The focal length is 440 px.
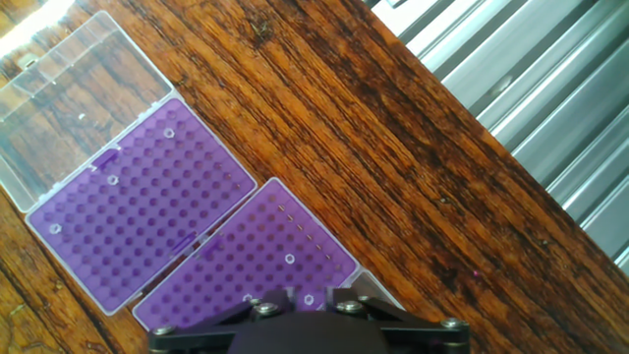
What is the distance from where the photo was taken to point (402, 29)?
1.154ft

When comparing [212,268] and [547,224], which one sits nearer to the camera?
[212,268]

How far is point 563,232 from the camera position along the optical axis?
13.47 inches

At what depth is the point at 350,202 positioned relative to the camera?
1.092 feet

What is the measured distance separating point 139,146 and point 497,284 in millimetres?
273

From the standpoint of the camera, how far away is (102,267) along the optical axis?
10.79 inches

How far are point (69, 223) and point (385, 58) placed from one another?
0.25 meters

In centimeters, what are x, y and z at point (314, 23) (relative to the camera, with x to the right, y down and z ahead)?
(-0.2, -11.7, 34.6)

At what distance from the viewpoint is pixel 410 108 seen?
1.128 feet

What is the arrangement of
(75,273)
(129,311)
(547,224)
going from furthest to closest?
(547,224) > (129,311) > (75,273)

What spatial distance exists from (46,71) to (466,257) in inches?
13.17

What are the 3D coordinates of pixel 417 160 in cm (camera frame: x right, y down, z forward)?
(7.6, -1.0, 34.0)

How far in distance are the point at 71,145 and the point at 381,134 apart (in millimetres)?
228

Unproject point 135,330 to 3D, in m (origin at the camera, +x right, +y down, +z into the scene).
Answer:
(-0.129, 0.111, 0.315)

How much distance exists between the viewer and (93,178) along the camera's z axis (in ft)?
0.92

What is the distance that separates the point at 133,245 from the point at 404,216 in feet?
0.62

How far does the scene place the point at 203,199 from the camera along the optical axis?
0.28m

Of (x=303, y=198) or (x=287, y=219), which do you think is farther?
(x=303, y=198)

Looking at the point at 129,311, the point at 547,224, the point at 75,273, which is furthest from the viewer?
the point at 547,224

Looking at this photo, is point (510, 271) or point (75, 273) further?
point (510, 271)

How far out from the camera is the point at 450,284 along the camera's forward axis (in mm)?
332

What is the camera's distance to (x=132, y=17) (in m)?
0.34

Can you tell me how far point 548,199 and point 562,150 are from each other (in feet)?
0.13
